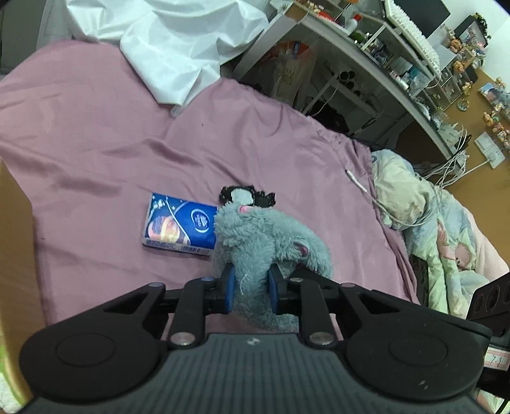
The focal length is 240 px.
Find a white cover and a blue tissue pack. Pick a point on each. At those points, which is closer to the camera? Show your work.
White cover: at (176, 43), depth ~ 44.0 cm
Blue tissue pack: at (178, 224), depth ~ 21.8 cm
Comparison: 21.8 < 44.0
Answer: blue tissue pack
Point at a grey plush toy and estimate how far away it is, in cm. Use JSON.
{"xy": [254, 238], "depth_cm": 14.8}
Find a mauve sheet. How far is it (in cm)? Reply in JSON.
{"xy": [87, 143], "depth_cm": 23.4}
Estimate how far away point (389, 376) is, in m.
0.04
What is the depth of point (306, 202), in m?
0.37
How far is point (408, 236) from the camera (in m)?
0.51
